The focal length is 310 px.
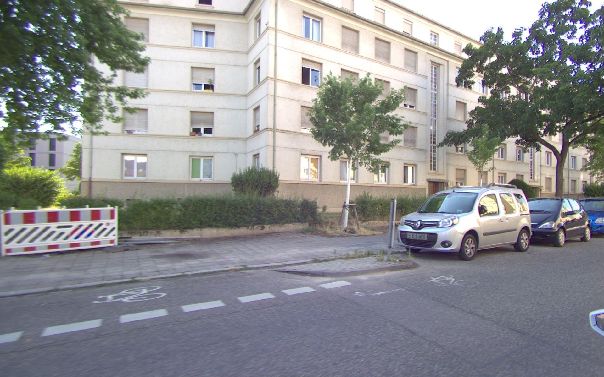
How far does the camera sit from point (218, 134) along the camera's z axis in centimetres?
2180

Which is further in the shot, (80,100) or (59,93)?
(80,100)

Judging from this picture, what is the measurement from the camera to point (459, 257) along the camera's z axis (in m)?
7.27

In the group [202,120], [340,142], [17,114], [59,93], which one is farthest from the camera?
[202,120]

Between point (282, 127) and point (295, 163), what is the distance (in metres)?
2.35

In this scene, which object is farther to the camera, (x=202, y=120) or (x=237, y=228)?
(x=202, y=120)

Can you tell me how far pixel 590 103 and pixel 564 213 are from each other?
8.42 m

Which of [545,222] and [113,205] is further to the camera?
[545,222]

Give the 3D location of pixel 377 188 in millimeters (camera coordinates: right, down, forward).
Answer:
(5508, -179, 23440)

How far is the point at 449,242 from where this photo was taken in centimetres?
710

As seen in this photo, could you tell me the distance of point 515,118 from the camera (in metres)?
19.7

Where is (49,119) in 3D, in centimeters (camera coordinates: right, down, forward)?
(-689, -186, 837)

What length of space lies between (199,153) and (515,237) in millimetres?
18993

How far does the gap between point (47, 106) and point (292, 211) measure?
8166 mm

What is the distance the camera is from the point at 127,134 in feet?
68.7

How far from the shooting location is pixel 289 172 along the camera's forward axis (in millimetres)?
19595

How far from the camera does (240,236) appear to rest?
976 cm

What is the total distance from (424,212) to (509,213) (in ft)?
8.26

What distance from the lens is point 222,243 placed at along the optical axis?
8808mm

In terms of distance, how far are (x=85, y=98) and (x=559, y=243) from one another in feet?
47.9

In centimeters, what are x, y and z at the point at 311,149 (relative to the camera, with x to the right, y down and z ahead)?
(50, -262, 2045)

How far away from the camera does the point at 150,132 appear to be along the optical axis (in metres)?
21.1

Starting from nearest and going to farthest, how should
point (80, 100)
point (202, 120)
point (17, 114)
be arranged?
point (17, 114), point (80, 100), point (202, 120)
